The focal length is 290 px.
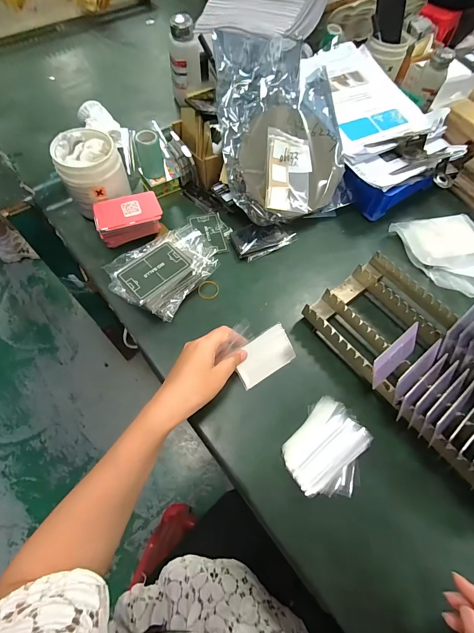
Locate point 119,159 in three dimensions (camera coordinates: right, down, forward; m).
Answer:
(-0.182, -0.243, 0.452)

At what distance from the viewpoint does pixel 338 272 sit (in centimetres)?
48.9

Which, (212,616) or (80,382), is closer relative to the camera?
(212,616)

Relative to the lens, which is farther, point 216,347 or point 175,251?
point 175,251

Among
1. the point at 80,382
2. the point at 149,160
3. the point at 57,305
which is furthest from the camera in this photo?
the point at 57,305

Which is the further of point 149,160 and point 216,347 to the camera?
point 149,160

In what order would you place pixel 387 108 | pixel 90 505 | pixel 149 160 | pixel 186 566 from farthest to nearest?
pixel 387 108, pixel 149 160, pixel 186 566, pixel 90 505

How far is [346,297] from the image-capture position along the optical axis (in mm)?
441

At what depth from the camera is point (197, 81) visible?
0.569 meters

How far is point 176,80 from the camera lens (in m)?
0.571

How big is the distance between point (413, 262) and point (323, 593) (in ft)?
1.555

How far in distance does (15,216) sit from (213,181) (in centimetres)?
34.5

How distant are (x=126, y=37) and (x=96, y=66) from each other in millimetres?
131

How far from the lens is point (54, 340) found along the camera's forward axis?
1.161 metres

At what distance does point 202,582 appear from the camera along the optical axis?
0.379 meters

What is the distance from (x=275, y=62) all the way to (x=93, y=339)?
1.062m

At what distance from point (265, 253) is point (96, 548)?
1.397 ft

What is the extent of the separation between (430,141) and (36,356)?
1366 mm

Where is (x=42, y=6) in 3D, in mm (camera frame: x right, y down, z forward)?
(-462, -736, 696)

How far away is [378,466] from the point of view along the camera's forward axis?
0.370m

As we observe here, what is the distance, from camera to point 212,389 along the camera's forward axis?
1.089 ft

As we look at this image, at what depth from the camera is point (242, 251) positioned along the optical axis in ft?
1.569

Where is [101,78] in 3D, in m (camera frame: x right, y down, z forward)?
(-0.320, -0.562, 0.692)
